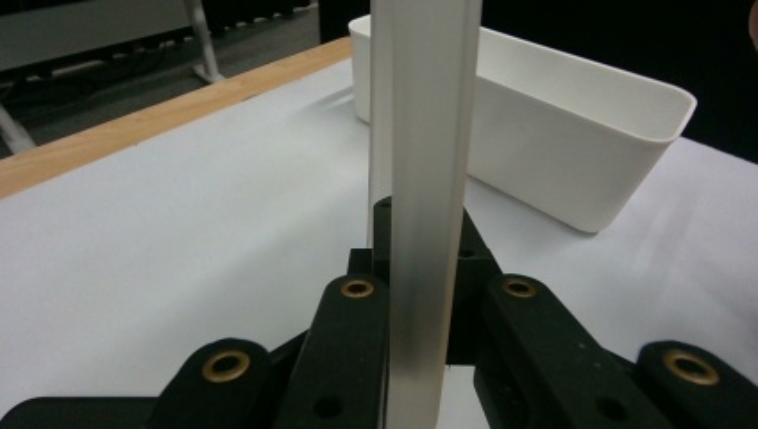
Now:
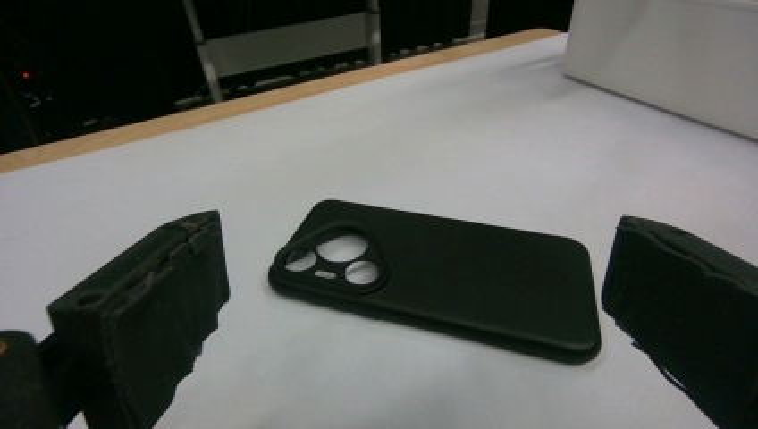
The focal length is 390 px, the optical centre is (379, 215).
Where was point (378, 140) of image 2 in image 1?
[130, 253]
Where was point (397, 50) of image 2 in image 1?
[232, 23]
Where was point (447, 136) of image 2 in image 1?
[218, 234]
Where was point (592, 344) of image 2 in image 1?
out of view
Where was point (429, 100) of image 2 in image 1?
[206, 173]
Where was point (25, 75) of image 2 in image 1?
out of view
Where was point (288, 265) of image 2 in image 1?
out of view
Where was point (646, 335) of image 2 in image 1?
on the gripper
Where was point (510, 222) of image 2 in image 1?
hidden
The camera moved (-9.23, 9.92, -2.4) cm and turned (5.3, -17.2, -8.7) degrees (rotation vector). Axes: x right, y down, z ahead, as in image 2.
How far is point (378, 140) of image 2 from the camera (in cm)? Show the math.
In image 1: (130, 253)
Lens distortion: small
Corrected for the turn = (130, 253) rotated by (-5.3, 17.2, 8.7) degrees = (265, 257)
Disparity in y = 257 - 140 = 117 px
Pixels from centre = 257 - 215 = 42 px
Depth = (focal length × move down - pixels from centre × move ahead) / disparity = (390 × 9.92 - 42 × (-2.4)) / 117 = (3868.8 - (-100.8)) / 117 = 3969.6 / 117 = 33.9 cm
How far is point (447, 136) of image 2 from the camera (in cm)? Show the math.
In image 1: (218, 234)
Lens distortion: small
Corrected for the turn = (218, 234) rotated by (-5.3, 17.2, 8.7) degrees = (339, 253)
Disparity in y = 253 - 136 = 117 px
Pixels from centre = 253 - 215 = 38 px
Depth = (focal length × move down - pixels from centre × move ahead) / disparity = (390 × 9.92 - 38 × (-2.4)) / 117 = (3868.8 - (-91.2)) / 117 = 3960 / 117 = 33.8 cm
